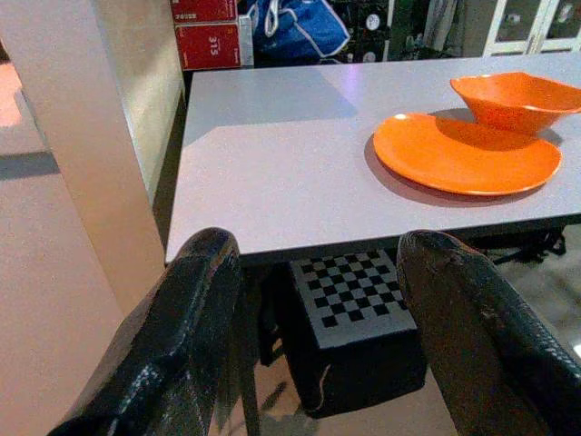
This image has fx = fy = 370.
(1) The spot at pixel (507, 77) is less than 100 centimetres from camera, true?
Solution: yes
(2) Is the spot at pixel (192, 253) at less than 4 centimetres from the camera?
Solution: no
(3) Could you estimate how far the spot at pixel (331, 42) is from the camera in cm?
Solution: about 101.1 centimetres
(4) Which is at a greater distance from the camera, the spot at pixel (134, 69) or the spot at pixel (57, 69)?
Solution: the spot at pixel (134, 69)
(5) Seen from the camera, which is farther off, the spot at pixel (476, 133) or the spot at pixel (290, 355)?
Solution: the spot at pixel (290, 355)
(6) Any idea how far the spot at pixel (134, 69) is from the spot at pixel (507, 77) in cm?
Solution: about 57.0 centimetres
